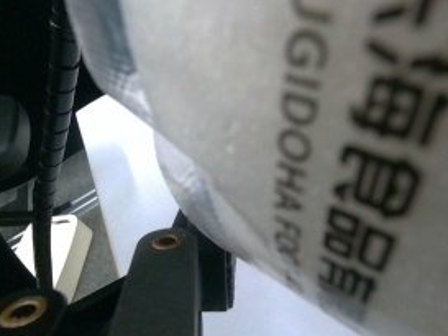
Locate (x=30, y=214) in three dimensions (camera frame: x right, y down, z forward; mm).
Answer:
(-628, 150, 1226)

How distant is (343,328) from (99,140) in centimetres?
26.6

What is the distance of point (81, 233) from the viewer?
1.150m

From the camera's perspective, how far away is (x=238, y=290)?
0.693ft

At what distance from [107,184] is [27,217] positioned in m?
1.098

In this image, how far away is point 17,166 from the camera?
24.3 cm

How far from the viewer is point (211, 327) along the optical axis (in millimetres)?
206

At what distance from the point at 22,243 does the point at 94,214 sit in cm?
22.0

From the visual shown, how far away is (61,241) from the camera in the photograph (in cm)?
110.3

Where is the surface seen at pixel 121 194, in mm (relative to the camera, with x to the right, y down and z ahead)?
(-80, 21, 293)

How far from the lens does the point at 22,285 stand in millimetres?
339

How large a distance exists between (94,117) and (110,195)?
0.109 m

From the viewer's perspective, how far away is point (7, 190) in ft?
4.643

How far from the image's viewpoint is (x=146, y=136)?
0.323 m

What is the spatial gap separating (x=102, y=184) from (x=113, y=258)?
0.074m

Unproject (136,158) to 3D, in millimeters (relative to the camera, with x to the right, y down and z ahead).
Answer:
(-73, -8, 311)

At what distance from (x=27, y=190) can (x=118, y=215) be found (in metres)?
1.307

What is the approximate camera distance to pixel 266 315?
0.645 feet
